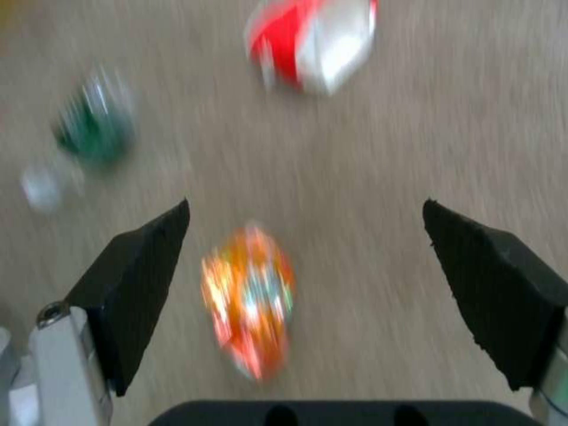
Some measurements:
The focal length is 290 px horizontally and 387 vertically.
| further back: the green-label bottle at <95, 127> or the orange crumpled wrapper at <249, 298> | the green-label bottle |
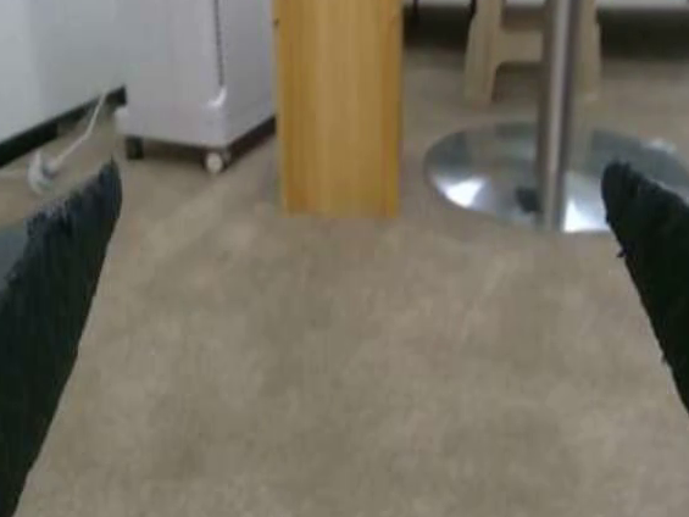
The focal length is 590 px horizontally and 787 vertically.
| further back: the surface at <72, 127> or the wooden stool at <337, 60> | the surface at <72, 127> |
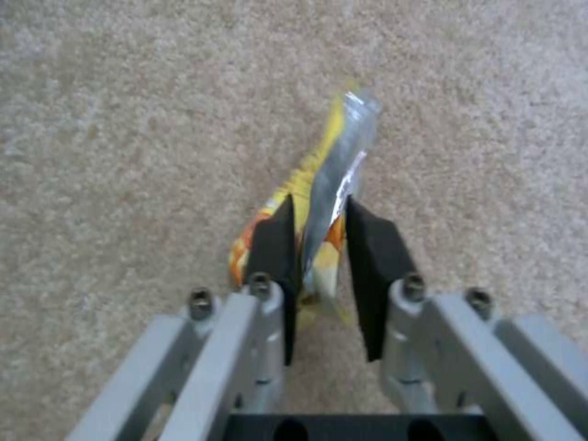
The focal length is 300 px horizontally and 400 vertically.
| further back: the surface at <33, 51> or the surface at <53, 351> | the surface at <33, 51> |
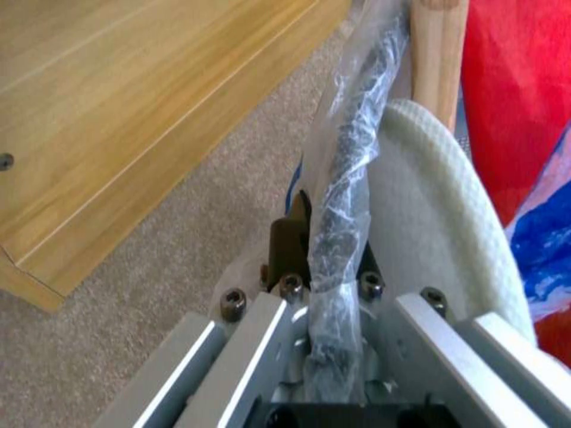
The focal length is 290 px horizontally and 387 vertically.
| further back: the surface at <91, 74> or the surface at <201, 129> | the surface at <201, 129> |
